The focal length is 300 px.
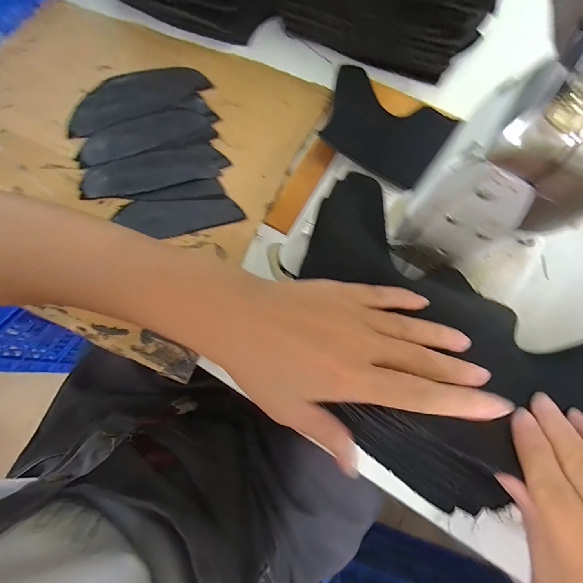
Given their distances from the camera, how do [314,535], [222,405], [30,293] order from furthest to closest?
1. [222,405]
2. [314,535]
3. [30,293]

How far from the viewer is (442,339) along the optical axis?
0.184 m

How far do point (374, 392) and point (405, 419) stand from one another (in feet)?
0.220

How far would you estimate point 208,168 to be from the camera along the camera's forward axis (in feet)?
1.039

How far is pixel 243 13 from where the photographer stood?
0.360 meters

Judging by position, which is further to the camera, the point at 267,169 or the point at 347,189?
the point at 267,169

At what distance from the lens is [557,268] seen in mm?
274

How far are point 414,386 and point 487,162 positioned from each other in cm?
11.2

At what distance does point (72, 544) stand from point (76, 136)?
1.186 feet

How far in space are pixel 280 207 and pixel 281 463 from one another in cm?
32.5

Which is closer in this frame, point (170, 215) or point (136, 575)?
point (136, 575)

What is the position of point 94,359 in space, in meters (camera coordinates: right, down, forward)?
(-0.261, 0.090, 0.399)

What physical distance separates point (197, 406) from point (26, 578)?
0.257 metres

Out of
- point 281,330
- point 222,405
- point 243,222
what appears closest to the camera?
point 281,330

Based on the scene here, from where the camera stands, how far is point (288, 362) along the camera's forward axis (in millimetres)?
154

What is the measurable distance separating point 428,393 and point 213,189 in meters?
0.270

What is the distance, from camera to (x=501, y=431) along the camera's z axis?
0.174m

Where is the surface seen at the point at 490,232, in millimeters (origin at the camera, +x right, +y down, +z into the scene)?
(113, -34, 169)

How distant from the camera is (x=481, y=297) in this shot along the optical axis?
8.07 inches

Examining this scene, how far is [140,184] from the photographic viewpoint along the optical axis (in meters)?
0.306

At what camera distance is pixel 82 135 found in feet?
1.046

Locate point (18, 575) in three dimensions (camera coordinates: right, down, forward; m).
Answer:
(-0.149, 0.155, 0.164)

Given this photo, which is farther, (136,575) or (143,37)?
(143,37)
